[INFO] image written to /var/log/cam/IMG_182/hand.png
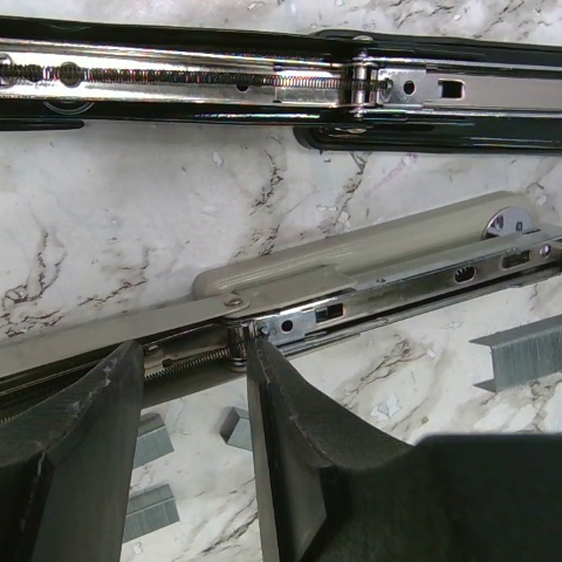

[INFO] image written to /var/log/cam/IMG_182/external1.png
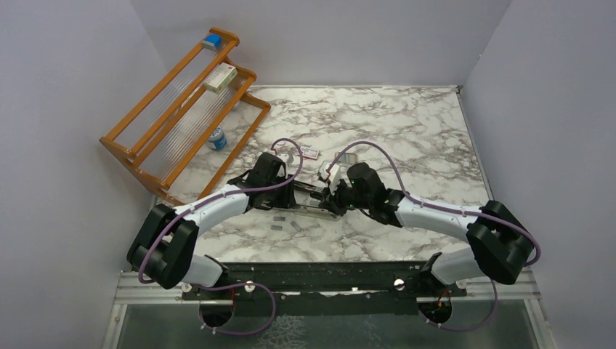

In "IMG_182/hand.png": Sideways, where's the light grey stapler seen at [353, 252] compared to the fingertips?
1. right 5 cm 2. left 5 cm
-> 1.
